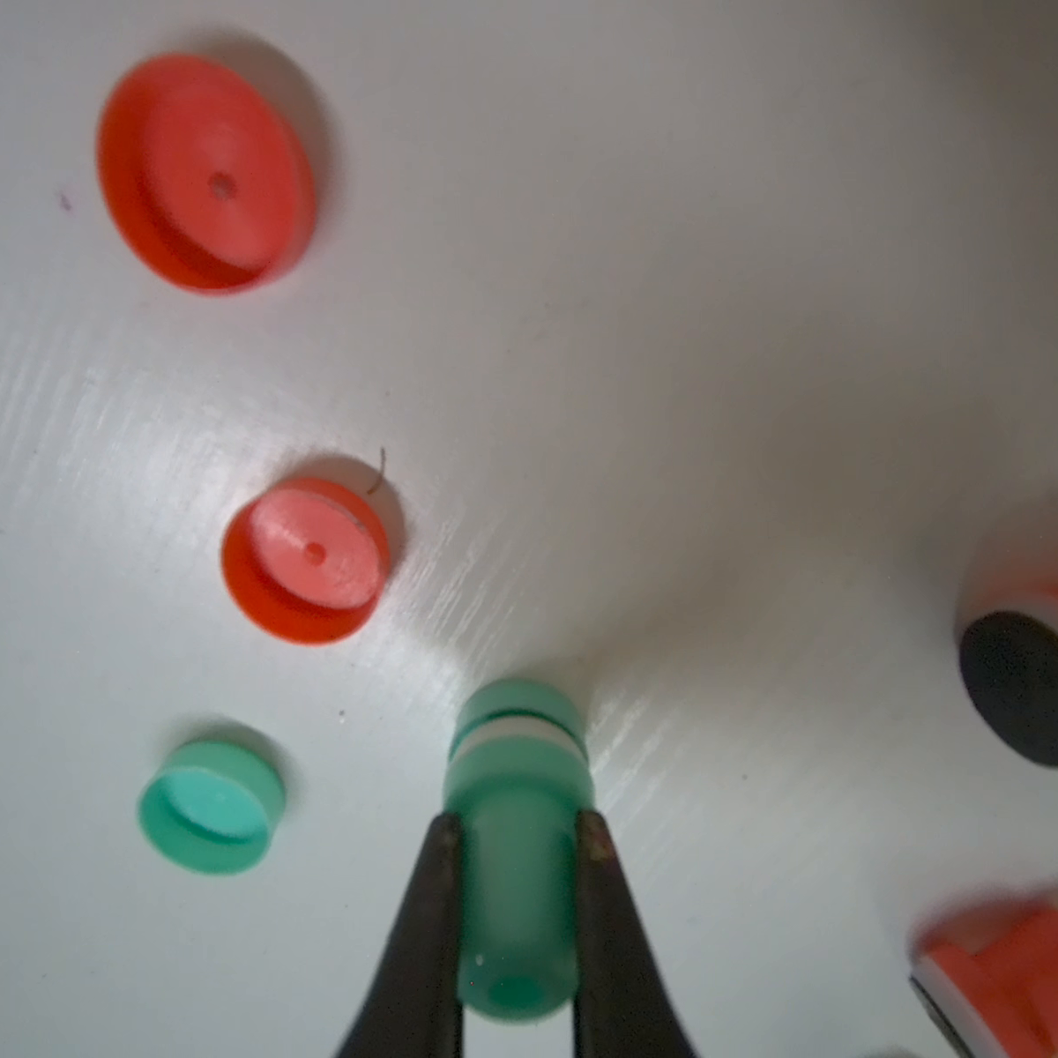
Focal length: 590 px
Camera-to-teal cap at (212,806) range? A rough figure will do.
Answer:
12 centimetres
